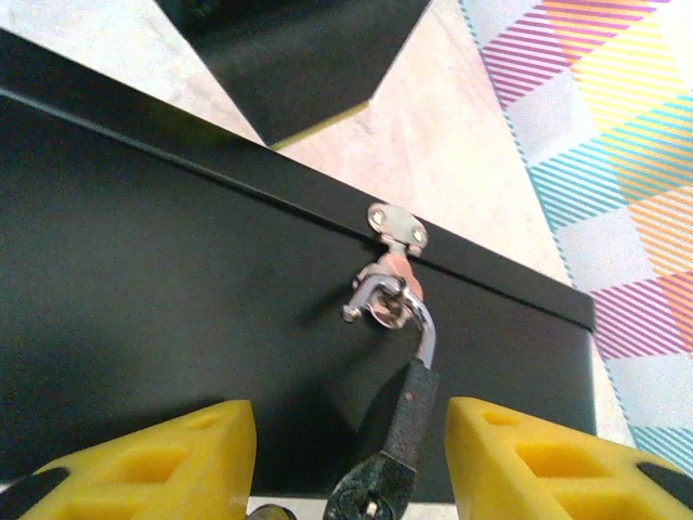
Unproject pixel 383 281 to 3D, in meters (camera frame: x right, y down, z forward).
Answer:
(0.012, 0.006, 0.123)

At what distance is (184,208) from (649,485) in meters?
0.103

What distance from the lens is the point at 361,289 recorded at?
0.120 m

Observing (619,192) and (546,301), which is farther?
(619,192)

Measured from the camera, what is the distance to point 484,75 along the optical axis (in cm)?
53.8

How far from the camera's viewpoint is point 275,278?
11.3 cm

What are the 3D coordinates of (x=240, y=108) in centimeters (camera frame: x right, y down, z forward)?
(-2.3, -3.5, 9.6)

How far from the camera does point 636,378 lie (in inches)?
20.05

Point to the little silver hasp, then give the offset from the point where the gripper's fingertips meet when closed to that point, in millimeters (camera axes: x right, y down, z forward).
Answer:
(395,228), offset (16, -46, 43)

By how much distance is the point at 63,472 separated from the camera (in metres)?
0.063

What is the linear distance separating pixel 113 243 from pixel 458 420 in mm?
83

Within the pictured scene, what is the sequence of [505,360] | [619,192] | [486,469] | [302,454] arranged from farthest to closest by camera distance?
[619,192]
[505,360]
[302,454]
[486,469]

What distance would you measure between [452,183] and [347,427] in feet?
1.226

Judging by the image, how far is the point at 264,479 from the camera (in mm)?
96

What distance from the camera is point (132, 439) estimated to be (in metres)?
0.073

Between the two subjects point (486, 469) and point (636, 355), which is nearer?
point (486, 469)

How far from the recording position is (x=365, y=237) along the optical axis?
0.429 feet

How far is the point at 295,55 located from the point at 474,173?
1.363 feet
